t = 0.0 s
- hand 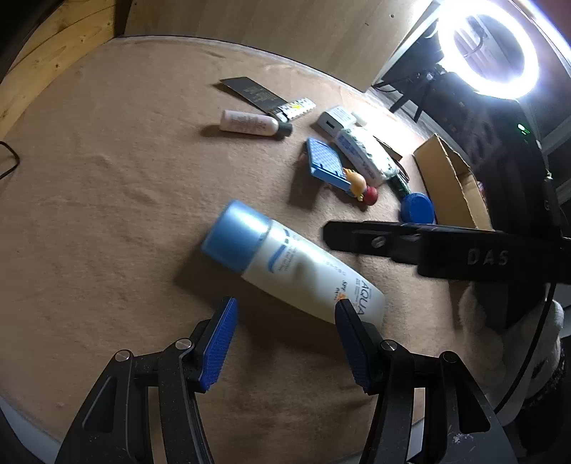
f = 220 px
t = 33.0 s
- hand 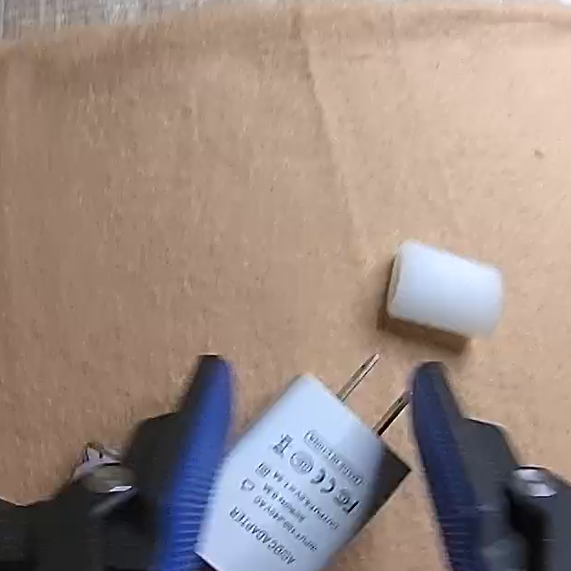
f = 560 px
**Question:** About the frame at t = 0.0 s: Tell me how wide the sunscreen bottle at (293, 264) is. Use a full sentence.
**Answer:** For the sunscreen bottle at (293, 264), the width is 1.7 in.

